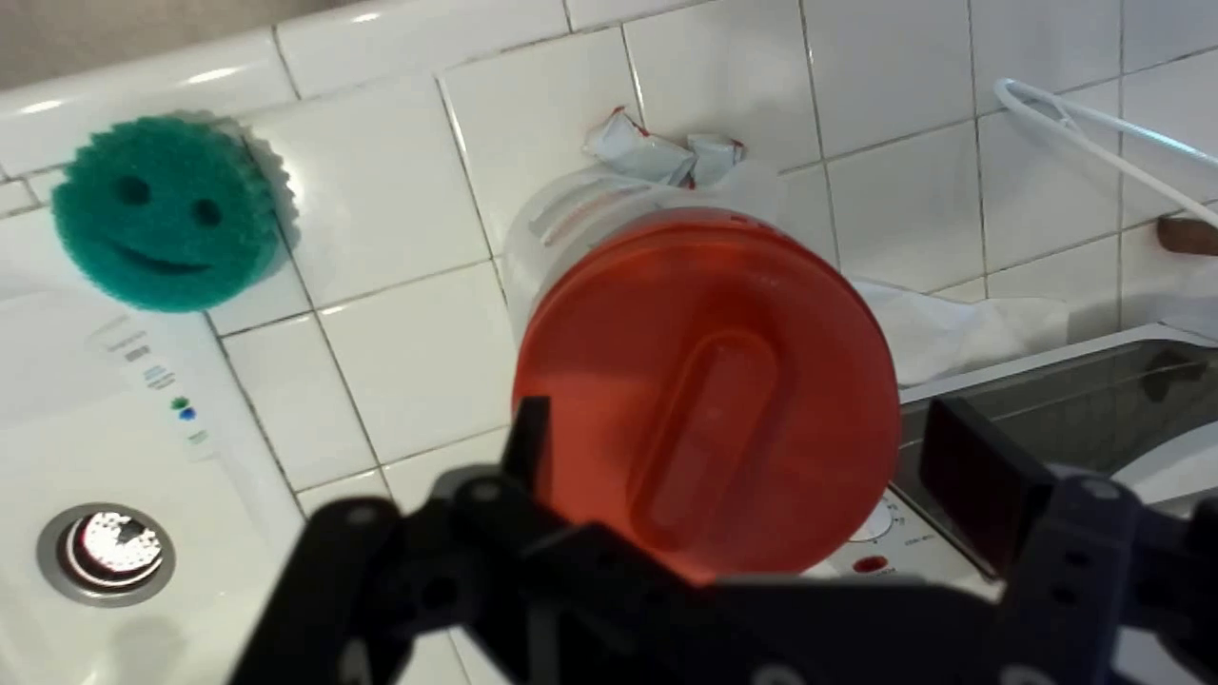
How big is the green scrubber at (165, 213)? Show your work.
Physical span ≈ 9.8 cm
Endpoints: (82, 271), (249, 157)
Span in pixels = sqrt((249 - 82)^2 + (271 - 157)^2) = 202 px
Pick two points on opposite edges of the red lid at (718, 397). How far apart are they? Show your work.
Physical span ≈ 11.8 cm
Endpoints: (538, 309), (888, 480)
Span in pixels = sqrt((888 - 538)^2 + (480 - 309)^2) = 390 px
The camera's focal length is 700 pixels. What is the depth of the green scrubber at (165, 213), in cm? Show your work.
Depth = focal length * physical span / span in pixels = 700 * 9.8 / 202 = 34.0 cm
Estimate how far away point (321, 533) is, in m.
0.103
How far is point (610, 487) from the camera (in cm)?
21.2
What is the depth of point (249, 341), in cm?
41.6
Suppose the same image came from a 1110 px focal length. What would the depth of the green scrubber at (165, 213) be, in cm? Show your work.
Depth = focal length * physical span / span in pixels = 1110 * 9.8 / 202 = 53.9 cm
